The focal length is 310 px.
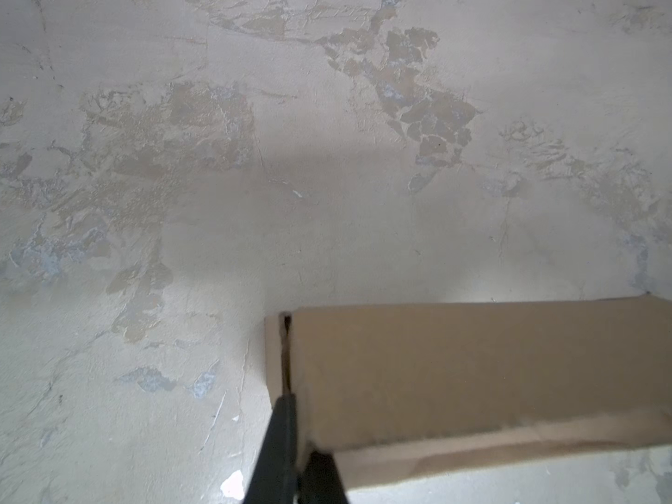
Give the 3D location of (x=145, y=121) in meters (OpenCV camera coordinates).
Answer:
(-0.165, -0.106, 0.243)

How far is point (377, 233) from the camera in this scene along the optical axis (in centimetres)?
28.5

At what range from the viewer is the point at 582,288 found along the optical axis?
0.34 meters

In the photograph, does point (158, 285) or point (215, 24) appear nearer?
point (158, 285)

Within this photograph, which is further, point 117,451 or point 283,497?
point 117,451

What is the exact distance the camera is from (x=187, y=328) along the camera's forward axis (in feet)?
0.76

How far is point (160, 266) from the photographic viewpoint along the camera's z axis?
9.09 inches

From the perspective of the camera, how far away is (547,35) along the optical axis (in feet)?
1.25

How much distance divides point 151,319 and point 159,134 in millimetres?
144

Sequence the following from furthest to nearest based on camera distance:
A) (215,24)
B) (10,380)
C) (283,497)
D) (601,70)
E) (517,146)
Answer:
(601,70) > (517,146) > (215,24) > (10,380) > (283,497)

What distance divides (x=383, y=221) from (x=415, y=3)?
23.5 cm

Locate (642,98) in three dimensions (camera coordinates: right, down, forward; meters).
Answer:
(0.347, -0.166, 0.401)

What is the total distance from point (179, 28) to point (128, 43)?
0.05 metres

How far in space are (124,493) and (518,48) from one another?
0.53 m

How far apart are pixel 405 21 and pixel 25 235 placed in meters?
0.40

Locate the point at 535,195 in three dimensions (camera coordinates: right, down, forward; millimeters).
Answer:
(195, -54, 338)

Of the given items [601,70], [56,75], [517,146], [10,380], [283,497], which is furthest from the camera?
[601,70]

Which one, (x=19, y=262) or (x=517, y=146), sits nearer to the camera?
(x=19, y=262)

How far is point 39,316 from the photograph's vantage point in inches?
8.00

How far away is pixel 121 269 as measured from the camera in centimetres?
22.3

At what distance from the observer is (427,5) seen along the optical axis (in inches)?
13.51

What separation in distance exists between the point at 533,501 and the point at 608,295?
189mm

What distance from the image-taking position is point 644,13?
0.43 m
